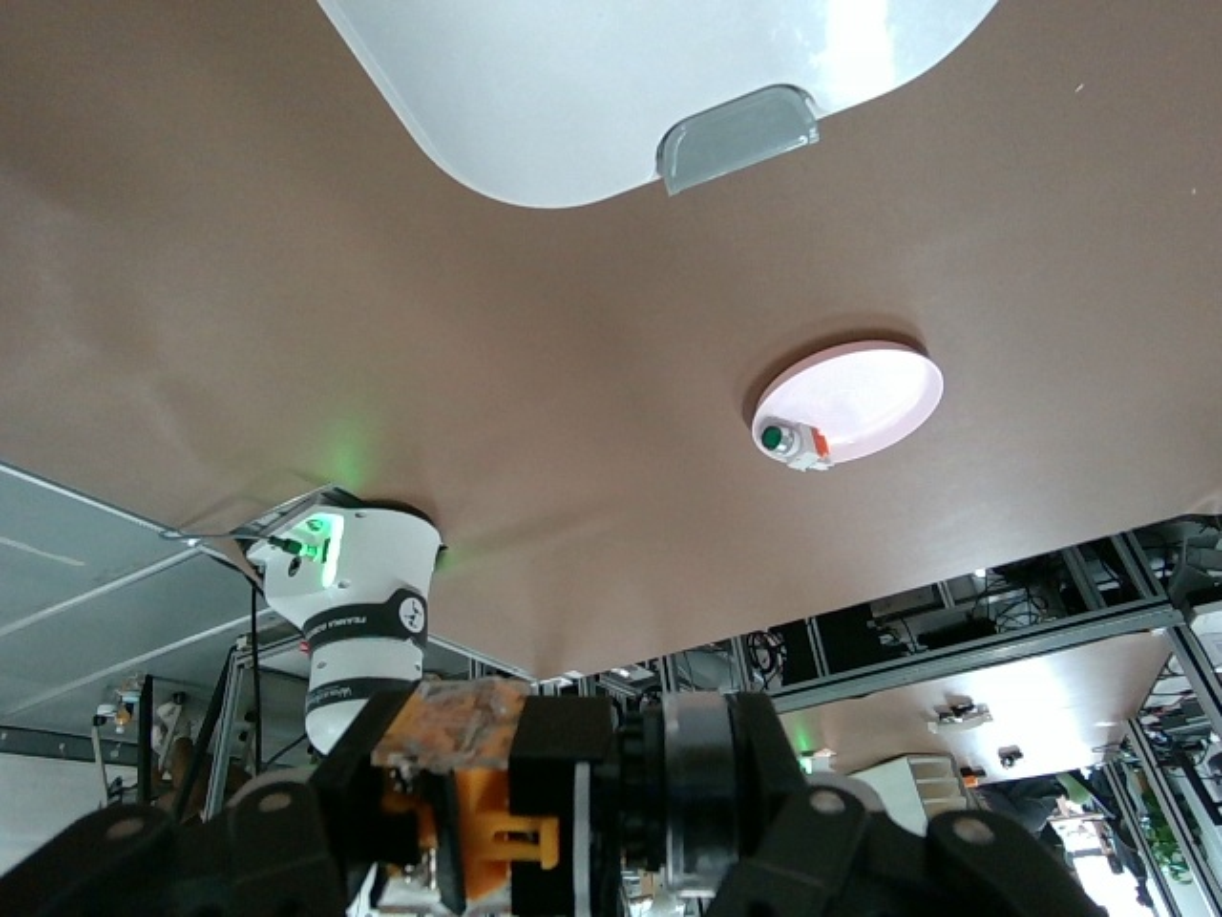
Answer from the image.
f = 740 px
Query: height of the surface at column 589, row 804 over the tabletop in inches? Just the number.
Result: 15.4
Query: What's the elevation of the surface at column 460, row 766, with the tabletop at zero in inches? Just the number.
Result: 15.1
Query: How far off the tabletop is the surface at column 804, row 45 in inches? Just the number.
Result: 6.0
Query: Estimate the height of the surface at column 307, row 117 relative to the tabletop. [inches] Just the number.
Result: 0.0
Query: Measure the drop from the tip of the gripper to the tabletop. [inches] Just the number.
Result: 14.7
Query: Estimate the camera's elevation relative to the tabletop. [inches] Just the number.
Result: 16.2
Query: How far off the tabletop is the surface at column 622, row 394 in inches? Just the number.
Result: 0.0
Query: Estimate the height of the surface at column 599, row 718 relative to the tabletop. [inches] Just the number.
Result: 14.9
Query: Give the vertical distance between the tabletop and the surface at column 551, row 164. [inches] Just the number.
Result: 5.9
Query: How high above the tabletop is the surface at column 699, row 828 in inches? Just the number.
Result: 15.6
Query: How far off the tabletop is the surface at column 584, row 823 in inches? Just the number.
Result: 15.6
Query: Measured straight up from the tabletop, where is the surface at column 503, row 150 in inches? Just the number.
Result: 5.9
